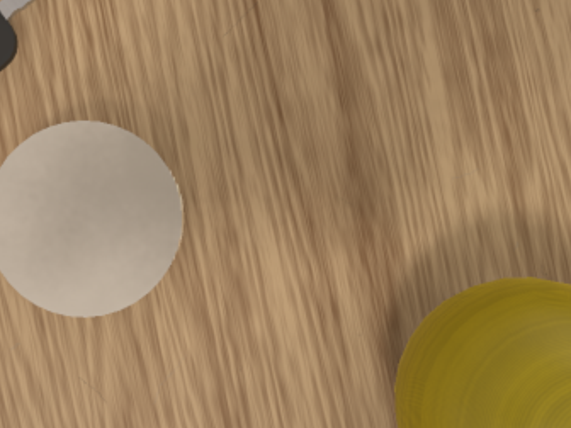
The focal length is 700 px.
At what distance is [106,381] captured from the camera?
208mm

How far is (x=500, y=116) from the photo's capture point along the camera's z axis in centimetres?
22.3

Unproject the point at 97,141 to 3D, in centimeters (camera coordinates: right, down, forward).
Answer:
(-5.1, -2.0, 18.5)

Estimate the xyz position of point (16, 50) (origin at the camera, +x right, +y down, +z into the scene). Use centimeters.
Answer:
(-8.2, -5.0, 20.4)

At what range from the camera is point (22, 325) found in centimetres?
20.5

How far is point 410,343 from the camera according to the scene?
189 millimetres

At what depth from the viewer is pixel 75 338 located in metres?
0.21

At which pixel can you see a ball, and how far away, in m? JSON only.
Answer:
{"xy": [542, 415], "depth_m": 0.157}

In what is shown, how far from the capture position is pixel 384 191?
0.716 feet

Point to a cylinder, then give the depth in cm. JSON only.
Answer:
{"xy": [84, 218], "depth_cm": 18.4}

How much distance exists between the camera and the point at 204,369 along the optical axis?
0.694 feet

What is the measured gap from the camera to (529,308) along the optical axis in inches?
6.73
